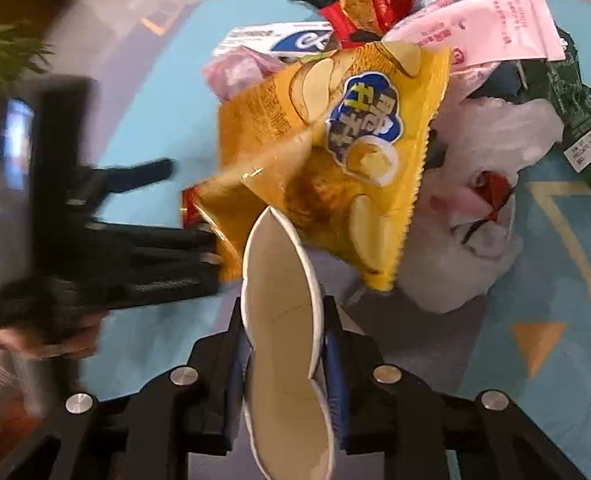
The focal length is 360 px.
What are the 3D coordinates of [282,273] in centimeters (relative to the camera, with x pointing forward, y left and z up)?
(11.3, 0.4, -1.1)

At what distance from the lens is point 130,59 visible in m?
0.399

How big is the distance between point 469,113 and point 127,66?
0.423 meters

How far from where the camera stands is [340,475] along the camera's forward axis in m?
0.182

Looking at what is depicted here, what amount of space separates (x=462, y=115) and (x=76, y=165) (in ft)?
0.608

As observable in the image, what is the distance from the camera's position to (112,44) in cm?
112.8

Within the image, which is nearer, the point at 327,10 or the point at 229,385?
the point at 229,385

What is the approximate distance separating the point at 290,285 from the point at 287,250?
0.011 meters

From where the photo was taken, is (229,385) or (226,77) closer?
(229,385)

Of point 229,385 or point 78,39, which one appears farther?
point 78,39

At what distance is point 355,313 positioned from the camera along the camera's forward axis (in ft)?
0.683

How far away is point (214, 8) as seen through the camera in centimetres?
37.3

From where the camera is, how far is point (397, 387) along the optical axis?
0.252 ft

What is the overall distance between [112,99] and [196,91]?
0.147 meters

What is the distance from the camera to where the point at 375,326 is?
202 millimetres

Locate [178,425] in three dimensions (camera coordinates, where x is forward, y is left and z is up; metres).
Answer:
(0.067, 0.025, -0.041)

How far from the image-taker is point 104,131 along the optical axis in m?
0.357

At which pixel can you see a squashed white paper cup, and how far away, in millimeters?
[287,363], 103 millimeters
